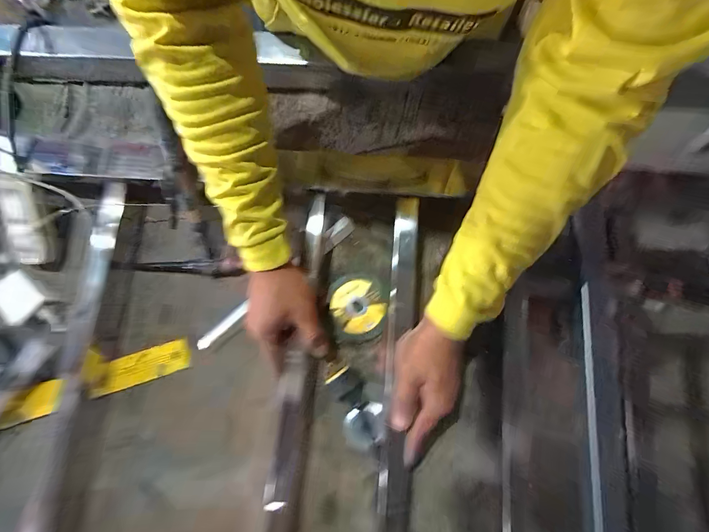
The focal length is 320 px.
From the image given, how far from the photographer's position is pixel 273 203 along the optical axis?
0.33m

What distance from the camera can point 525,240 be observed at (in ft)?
0.94

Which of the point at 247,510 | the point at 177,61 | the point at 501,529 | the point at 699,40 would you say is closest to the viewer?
the point at 699,40

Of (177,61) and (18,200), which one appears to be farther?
(18,200)

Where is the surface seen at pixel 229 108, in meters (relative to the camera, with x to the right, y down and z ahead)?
(-0.111, -0.139, 0.284)

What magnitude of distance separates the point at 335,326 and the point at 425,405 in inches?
5.73

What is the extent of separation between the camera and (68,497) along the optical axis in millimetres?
389

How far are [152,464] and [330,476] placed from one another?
0.739 feet

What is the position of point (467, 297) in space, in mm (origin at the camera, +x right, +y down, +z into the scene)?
(111, 31, 314)

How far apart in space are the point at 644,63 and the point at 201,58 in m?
0.31

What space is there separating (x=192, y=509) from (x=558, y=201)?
0.55m

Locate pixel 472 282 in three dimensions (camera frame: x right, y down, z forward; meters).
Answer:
(0.115, 0.017, 0.312)

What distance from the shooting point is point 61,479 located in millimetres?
391

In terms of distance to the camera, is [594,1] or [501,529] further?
[501,529]

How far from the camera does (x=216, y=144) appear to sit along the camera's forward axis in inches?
11.48

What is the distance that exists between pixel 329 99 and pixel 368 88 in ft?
0.19

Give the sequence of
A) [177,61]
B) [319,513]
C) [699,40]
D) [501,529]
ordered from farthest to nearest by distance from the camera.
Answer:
[319,513] → [501,529] → [177,61] → [699,40]

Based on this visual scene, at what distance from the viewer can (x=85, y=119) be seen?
19.04 inches

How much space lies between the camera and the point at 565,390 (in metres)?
0.33

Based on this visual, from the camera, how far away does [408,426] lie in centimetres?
34.8

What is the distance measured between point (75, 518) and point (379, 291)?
46.0 centimetres

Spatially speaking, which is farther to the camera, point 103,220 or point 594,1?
point 103,220

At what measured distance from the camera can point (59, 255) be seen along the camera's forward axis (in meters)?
0.44
